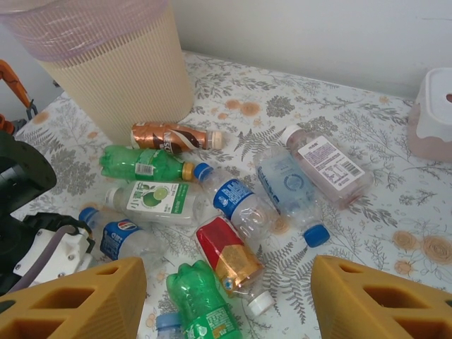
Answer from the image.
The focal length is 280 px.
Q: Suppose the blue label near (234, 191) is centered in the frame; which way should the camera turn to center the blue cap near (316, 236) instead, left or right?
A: right
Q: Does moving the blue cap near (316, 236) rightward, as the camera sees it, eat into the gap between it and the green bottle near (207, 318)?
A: no
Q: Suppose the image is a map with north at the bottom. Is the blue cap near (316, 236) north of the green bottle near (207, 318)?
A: no
